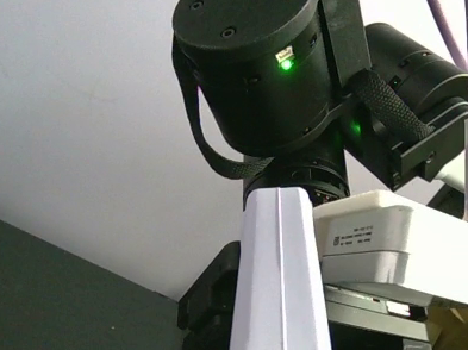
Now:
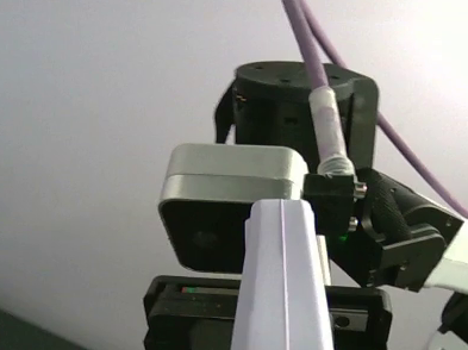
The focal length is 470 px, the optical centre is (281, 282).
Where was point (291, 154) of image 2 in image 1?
moved
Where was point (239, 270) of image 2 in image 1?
moved
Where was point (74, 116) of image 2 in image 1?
out of view
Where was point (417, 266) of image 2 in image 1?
moved
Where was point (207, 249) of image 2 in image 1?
moved
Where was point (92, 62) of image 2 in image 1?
out of view
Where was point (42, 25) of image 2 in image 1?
out of view
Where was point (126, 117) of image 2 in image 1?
out of view
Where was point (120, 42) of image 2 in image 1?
out of view
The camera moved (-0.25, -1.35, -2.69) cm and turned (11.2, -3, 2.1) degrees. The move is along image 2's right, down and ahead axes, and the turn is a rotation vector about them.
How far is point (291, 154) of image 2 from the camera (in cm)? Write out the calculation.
In image 1: it moved, so can't triangulate
Depth ≈ 14.5 cm
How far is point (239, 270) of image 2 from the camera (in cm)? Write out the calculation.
In image 1: it moved, so can't triangulate
Depth ≈ 16.8 cm
